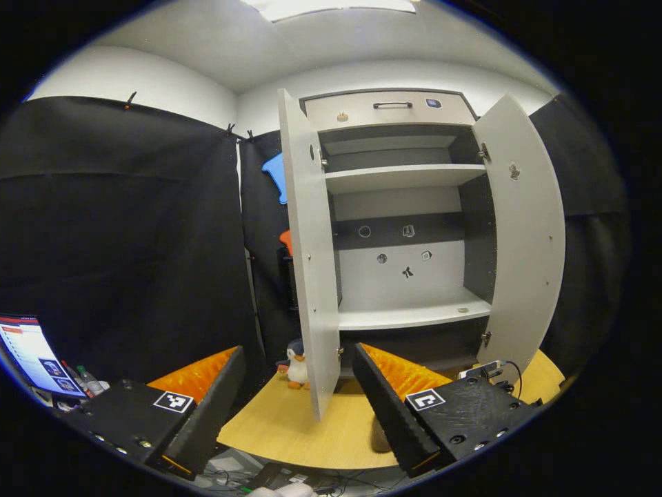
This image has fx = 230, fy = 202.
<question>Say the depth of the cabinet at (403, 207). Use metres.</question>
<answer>0.784 metres.</answer>
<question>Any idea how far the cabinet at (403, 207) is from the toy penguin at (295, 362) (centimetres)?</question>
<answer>Just about 74.2 centimetres.</answer>
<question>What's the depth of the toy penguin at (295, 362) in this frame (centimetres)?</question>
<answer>About 67.1 centimetres from the camera.</answer>
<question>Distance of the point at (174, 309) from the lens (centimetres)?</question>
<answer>The depth is 67.7 centimetres.</answer>
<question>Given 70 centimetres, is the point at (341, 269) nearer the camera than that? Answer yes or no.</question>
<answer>No</answer>
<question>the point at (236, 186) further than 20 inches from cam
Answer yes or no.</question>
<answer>Yes</answer>
